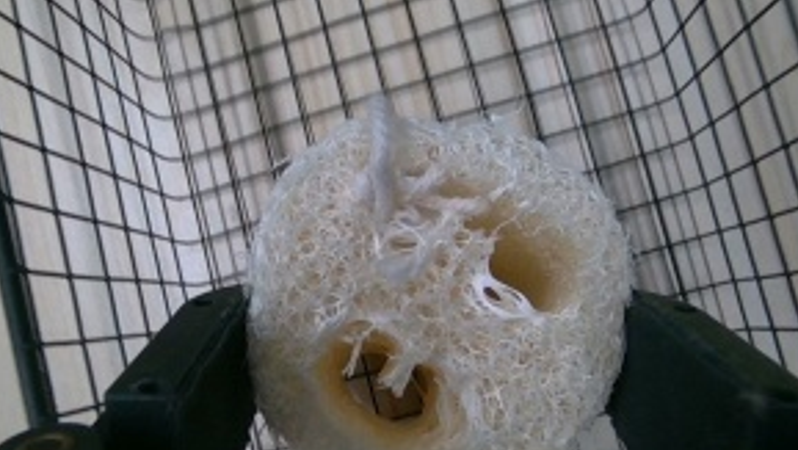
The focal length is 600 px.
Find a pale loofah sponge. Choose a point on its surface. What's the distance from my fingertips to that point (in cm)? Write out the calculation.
Where the fingertips would meet: pixel (422, 316), depth ≈ 11.2 cm
Pale loofah sponge: pixel (443, 271), depth ≈ 8.5 cm
Forward = object depth − fingertip depth = 8.5 − 11.2 = -2.7 cm
Right of the fingertips ≈ 0.1 cm
Down from the fingertips ≈ -0.8 cm
Straight-line distance = √(forward² + right² + down²) = √((-2.7)² + 0.1² + (-0.8)²) = 2.8 cm
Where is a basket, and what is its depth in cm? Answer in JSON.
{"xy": [161, 67], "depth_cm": 18.6}
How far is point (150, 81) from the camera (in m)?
0.187
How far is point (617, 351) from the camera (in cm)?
9.0
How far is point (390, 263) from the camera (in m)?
0.084
